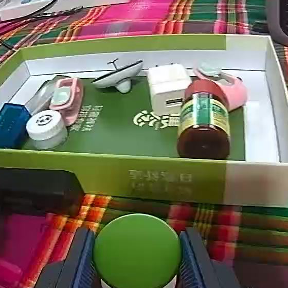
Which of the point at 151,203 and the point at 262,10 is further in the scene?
the point at 262,10

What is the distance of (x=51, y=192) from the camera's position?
163mm

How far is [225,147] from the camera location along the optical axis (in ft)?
0.58

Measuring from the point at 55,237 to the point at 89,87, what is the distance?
0.492 ft

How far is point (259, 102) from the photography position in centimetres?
23.0

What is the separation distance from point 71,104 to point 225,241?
0.486 feet

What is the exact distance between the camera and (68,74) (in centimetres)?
30.3

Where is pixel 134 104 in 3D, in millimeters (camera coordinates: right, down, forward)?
(-8, -32, 249)

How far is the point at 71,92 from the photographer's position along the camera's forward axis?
0.24 meters

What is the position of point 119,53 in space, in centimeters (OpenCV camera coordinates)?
(-2.1, -8.2, 27.9)

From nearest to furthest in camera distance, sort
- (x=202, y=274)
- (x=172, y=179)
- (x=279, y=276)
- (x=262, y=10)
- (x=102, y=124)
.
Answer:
(x=202, y=274), (x=279, y=276), (x=172, y=179), (x=102, y=124), (x=262, y=10)

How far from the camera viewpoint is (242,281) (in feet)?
0.45

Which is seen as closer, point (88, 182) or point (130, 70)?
point (88, 182)

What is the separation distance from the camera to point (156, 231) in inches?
4.58

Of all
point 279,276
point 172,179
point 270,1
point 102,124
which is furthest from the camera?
point 270,1

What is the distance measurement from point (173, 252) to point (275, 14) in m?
0.26

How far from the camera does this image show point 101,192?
18.3 cm

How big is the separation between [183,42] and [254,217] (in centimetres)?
16.2

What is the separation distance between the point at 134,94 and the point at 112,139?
0.05 m

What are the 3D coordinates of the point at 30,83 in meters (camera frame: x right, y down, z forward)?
(-0.115, -0.062, 0.304)

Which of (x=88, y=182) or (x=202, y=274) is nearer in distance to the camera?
(x=202, y=274)

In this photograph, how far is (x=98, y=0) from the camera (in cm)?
46.2

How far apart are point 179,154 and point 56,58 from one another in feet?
0.59
